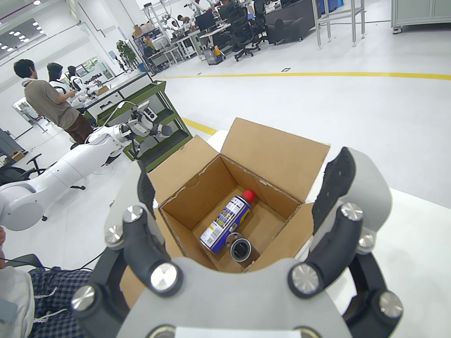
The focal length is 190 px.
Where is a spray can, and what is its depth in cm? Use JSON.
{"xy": [228, 221], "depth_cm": 49.7}
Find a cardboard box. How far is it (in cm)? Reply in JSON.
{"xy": [272, 155], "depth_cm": 42.6}
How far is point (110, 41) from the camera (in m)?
5.728
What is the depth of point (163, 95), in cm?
188.4
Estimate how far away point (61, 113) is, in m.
2.015
